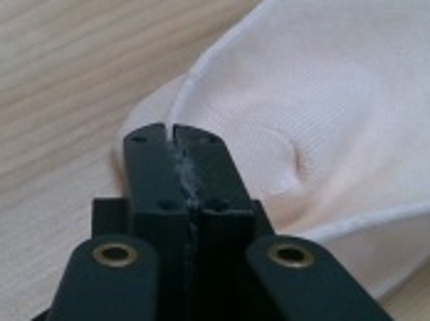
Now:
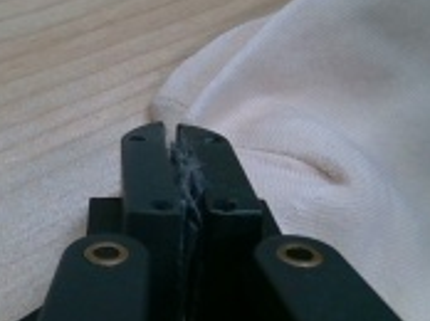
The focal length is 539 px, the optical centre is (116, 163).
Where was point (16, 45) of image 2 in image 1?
out of view
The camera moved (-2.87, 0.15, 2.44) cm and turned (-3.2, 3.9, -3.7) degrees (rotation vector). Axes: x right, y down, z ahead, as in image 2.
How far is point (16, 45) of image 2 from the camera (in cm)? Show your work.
In image 1: out of view, so can't triangulate
Estimated depth ≈ 12.3 cm
